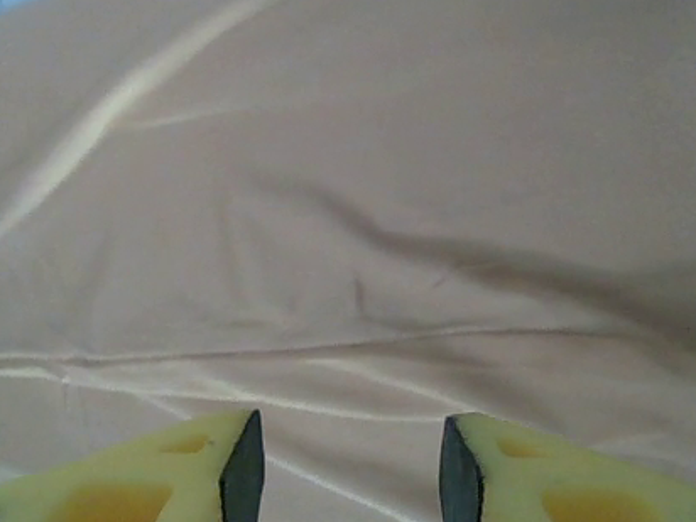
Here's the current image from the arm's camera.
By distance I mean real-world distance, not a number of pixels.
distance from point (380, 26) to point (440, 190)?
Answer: My estimate is 0.044 meters.
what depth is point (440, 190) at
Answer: Its depth is about 0.170 meters.
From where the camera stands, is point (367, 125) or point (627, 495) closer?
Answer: It's point (627, 495).
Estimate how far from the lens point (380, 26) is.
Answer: I'd say 0.159 meters.
